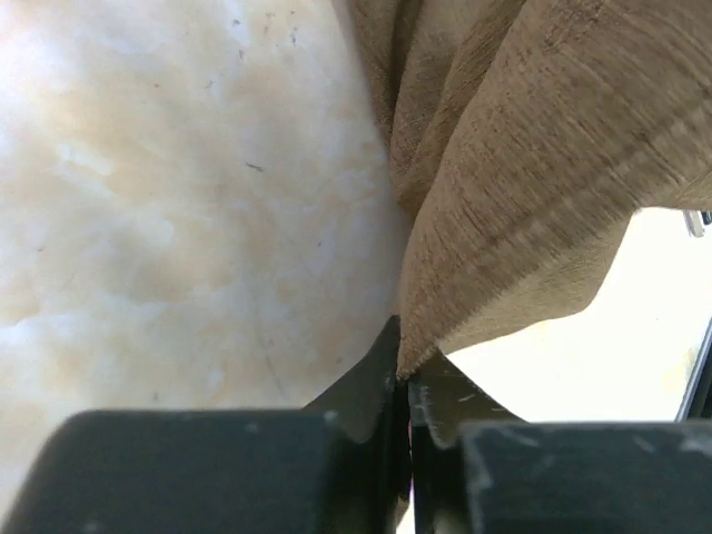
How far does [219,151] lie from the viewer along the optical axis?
182 mm

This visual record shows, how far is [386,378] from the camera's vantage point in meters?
0.10

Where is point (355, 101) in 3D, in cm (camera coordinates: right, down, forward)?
(0.0, -7.5, 21.9)

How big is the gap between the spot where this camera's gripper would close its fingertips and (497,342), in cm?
13.4

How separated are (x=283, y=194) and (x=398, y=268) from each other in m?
0.07

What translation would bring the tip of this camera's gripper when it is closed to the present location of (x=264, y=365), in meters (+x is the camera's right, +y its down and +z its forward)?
(-0.050, 0.018, 0.037)

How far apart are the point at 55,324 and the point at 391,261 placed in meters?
0.13

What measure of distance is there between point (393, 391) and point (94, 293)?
0.11 metres

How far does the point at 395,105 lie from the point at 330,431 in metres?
0.20

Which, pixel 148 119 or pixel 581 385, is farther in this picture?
pixel 581 385

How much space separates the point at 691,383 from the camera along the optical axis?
0.42m

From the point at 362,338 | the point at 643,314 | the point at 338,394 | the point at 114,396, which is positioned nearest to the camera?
the point at 338,394

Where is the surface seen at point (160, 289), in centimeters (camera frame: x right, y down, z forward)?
(-6.4, 0.8, 16.7)

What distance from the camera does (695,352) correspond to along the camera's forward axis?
16.97 inches

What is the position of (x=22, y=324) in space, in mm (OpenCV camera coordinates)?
(-94, 16, 146)

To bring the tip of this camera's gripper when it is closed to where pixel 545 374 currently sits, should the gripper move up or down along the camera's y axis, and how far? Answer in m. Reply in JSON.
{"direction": "down", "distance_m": 0.047}

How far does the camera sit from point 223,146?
0.600 ft

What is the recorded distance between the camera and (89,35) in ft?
0.53

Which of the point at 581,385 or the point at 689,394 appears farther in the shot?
the point at 689,394

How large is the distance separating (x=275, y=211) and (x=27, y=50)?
0.09 meters

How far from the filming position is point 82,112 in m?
0.16

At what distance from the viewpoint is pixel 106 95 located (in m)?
0.16

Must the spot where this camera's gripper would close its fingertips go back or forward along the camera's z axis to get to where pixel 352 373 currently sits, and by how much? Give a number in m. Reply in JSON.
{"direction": "back", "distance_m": 0.048}

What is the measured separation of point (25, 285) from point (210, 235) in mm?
55

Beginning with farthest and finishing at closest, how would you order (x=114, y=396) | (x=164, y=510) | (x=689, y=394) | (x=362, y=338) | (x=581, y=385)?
(x=689, y=394)
(x=581, y=385)
(x=362, y=338)
(x=114, y=396)
(x=164, y=510)

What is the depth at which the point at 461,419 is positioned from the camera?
74 millimetres

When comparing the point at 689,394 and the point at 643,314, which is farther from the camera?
the point at 689,394
